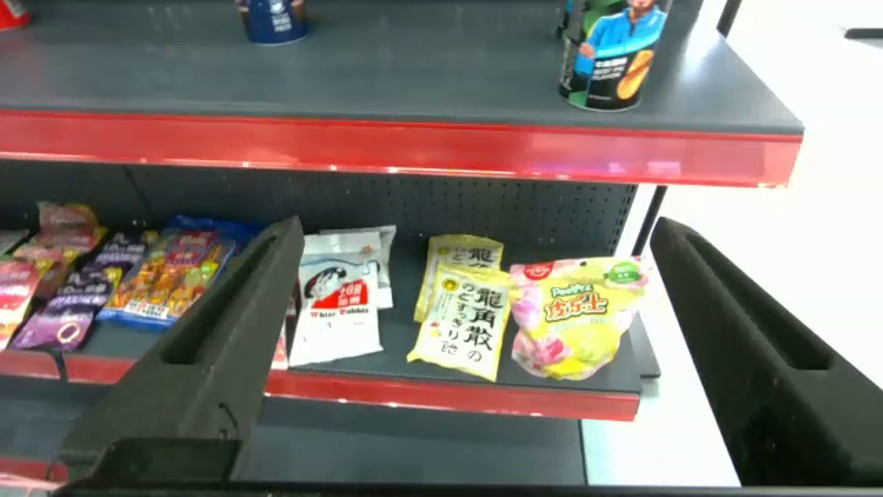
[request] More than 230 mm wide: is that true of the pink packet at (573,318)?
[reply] no
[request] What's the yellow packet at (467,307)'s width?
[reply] ~12.2 cm
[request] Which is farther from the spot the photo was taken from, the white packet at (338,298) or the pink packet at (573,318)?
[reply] the white packet
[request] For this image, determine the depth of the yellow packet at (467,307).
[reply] ~70.8 cm
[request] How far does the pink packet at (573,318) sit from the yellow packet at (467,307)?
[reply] ~18.0 cm
